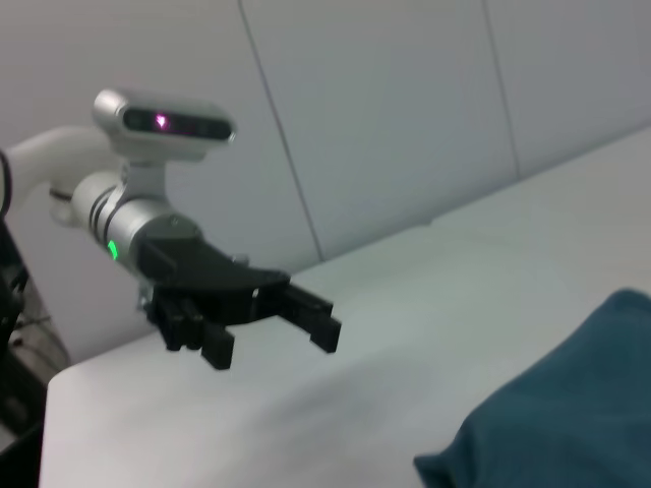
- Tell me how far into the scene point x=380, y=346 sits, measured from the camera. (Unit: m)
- approximately 0.624 m
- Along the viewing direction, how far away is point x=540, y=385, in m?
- approximately 0.474 m
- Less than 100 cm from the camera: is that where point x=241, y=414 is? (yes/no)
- yes
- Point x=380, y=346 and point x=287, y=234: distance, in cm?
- approximately 39.1 cm
